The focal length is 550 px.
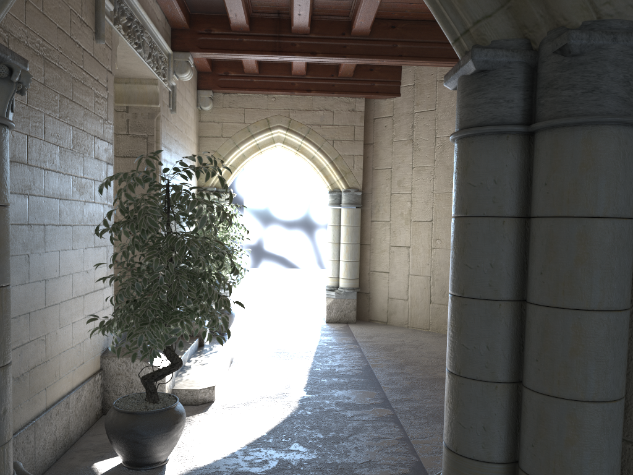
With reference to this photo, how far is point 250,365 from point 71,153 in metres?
2.57

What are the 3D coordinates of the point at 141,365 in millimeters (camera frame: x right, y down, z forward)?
(-1131, 666, 3548)

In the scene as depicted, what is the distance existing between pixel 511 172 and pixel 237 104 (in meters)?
5.99

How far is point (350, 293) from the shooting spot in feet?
23.6

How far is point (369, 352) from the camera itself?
5565 mm

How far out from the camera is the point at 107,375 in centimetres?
354

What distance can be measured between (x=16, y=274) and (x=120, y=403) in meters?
0.84

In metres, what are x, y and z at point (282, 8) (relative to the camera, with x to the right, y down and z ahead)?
(-0.32, -2.43, 5.23)

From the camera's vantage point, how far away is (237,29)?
5.34 meters

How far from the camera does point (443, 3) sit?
5.02ft

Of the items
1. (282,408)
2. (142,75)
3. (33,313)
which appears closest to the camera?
(33,313)

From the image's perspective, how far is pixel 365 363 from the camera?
16.6 ft

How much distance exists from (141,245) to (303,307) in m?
5.84

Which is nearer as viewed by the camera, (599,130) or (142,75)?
(599,130)

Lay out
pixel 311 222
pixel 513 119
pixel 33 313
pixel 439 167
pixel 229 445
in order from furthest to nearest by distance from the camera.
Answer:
pixel 311 222, pixel 439 167, pixel 229 445, pixel 33 313, pixel 513 119

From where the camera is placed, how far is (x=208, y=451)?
3.03m

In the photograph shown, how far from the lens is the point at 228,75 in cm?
685

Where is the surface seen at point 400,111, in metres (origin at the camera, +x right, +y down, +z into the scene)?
(1.07, -1.93, 6.96)

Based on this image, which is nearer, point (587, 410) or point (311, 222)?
point (587, 410)

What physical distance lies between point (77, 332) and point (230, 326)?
10.6ft

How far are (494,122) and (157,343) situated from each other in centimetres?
189

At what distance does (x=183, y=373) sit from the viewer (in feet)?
13.7

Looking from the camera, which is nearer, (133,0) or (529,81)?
(529,81)
